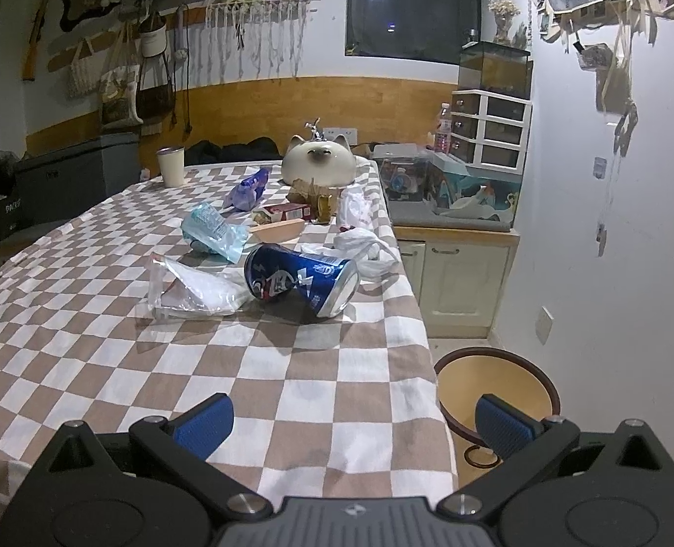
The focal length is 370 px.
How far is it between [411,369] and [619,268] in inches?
30.11

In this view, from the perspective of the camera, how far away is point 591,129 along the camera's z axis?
783 millimetres

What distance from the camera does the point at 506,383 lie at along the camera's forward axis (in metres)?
0.68

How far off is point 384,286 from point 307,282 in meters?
0.12

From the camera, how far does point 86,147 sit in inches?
55.74

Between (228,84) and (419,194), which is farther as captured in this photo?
(228,84)

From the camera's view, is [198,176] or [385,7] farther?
[385,7]

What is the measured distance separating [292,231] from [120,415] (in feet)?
1.20

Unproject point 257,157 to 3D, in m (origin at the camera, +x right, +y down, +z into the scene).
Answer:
(-0.354, -0.522, 1.558)

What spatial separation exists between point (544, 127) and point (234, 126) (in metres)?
1.44

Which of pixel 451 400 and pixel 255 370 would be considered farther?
pixel 451 400

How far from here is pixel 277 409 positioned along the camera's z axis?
239 mm

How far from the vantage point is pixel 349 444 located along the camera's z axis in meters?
0.21

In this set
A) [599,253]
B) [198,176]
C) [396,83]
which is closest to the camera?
[599,253]

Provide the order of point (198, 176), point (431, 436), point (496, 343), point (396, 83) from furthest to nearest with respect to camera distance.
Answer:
point (396, 83) > point (496, 343) > point (198, 176) > point (431, 436)

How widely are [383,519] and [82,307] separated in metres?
0.44

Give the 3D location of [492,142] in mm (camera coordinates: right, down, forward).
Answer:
(560, -496, 1203)

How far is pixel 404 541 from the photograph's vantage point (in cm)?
4.6

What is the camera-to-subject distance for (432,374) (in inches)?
10.56

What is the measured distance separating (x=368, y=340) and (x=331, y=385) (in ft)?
0.20

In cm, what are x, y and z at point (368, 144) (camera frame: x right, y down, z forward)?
(14.6, -62.5, 168.6)

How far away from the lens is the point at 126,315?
34.9 centimetres

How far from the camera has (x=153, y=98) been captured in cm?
162.3
